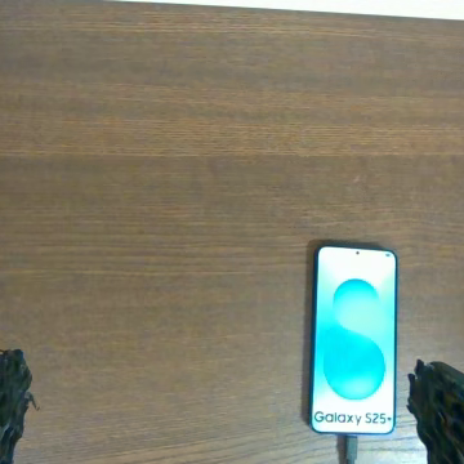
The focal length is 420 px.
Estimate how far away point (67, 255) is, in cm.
34.8
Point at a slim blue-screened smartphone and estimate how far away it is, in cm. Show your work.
Position in the image: (357, 270)
Opposite edges: (352, 433), (356, 247)
Span in pixels = sqrt((356 - 352)**2 + (433 - 247)**2) = 186 px
Actual span ~ 15.9 cm
Depth = focal length * actual span / span in pixels = 420 * 15.9 / 186 = 35.9 cm
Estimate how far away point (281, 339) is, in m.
0.363
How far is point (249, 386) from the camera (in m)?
0.353
